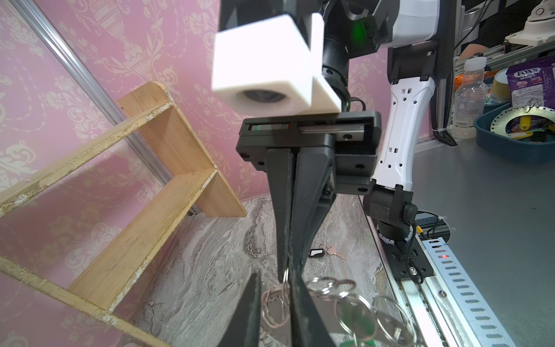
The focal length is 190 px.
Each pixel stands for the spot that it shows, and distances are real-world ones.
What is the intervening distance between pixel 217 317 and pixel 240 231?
24.3cm

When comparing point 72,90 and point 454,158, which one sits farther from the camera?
point 72,90

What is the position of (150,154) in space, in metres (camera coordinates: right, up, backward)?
(-0.491, 0.059, -0.768)

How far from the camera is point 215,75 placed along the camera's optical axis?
0.225ft

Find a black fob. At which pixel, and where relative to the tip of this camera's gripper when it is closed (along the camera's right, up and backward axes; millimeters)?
(316, 253), offset (107, -147, -403)

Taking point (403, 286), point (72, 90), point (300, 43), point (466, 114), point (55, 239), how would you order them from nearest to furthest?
1. point (300, 43)
2. point (403, 286)
3. point (55, 239)
4. point (466, 114)
5. point (72, 90)

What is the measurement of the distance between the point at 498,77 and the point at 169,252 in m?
1.19

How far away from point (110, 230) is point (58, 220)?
12.8 centimetres

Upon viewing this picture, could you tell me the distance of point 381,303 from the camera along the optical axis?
0.37 m

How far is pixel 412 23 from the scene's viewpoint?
27.6cm

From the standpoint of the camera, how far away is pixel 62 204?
1.698 ft

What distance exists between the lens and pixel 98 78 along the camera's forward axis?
63.8 cm

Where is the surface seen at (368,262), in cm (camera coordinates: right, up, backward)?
(20.9, -19.5, -43.8)

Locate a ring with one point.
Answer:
[276, 300]

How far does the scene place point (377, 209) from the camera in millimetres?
380

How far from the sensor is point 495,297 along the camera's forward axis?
32.1cm

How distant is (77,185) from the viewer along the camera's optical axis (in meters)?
0.56

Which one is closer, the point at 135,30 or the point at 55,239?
the point at 55,239

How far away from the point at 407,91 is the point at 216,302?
0.63 metres
